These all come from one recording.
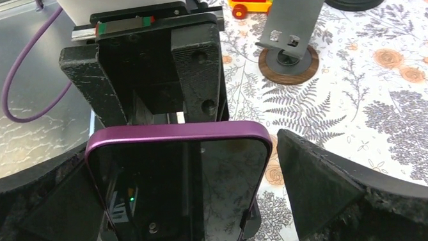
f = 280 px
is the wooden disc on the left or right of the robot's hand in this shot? right
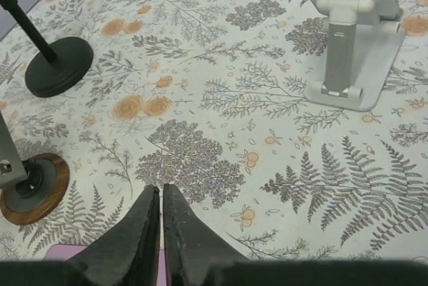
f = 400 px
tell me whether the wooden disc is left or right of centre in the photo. left
